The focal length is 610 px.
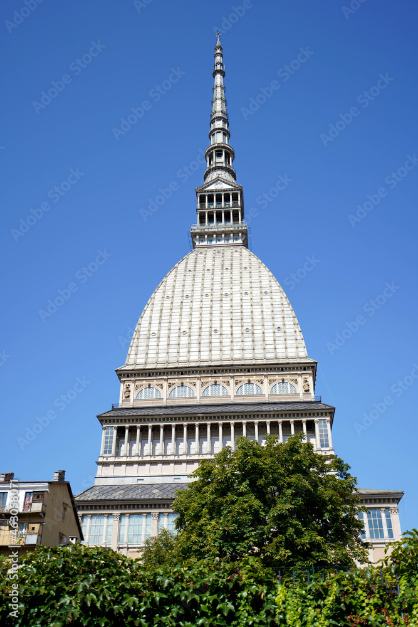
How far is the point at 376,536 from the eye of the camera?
185 ft

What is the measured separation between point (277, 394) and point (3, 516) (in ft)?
144

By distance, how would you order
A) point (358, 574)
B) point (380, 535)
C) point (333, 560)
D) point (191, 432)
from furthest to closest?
1. point (191, 432)
2. point (380, 535)
3. point (333, 560)
4. point (358, 574)

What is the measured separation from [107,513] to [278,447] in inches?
1077

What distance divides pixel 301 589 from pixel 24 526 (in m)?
25.2

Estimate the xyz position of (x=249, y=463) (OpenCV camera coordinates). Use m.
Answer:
(2.38, 8.72, 35.81)

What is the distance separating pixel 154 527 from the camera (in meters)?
57.5

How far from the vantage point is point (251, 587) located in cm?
1692

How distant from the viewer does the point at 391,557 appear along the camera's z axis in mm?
16828

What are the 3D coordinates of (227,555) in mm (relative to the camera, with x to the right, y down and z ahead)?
(962, 12361, 31391)

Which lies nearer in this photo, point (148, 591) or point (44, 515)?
point (148, 591)

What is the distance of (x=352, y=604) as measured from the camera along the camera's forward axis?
54.6 feet

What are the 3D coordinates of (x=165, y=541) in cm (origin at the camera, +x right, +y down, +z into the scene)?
(-305, 1586, 4272)

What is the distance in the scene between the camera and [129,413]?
2827 inches

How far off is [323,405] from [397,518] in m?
15.9

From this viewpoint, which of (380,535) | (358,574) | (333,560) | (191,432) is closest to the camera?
(358,574)

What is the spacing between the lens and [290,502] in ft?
113

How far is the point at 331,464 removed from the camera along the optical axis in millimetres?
39625

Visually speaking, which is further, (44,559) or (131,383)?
(131,383)

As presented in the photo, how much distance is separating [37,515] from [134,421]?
34.0m

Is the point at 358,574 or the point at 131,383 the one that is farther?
the point at 131,383

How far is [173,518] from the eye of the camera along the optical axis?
57906mm

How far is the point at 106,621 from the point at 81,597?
35.4 inches
